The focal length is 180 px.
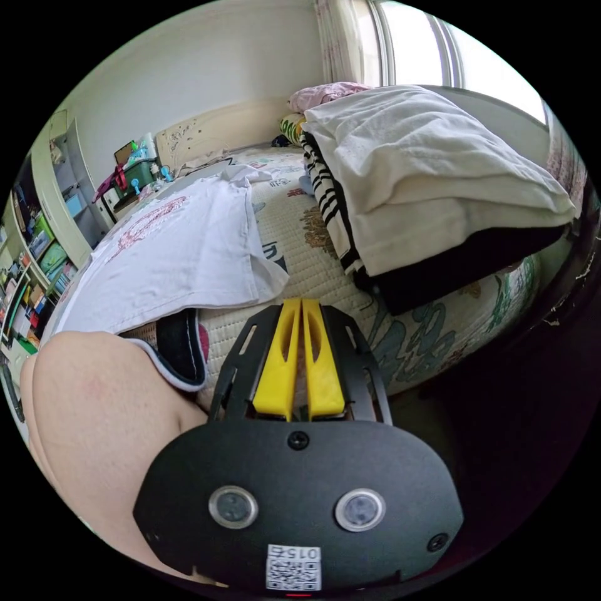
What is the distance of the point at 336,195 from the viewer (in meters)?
0.21

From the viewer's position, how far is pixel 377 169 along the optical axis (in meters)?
0.11

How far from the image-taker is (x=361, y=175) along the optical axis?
11.9 centimetres

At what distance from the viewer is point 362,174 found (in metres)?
0.12

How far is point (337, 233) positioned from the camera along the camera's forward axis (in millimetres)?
206

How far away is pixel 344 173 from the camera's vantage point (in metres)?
0.12
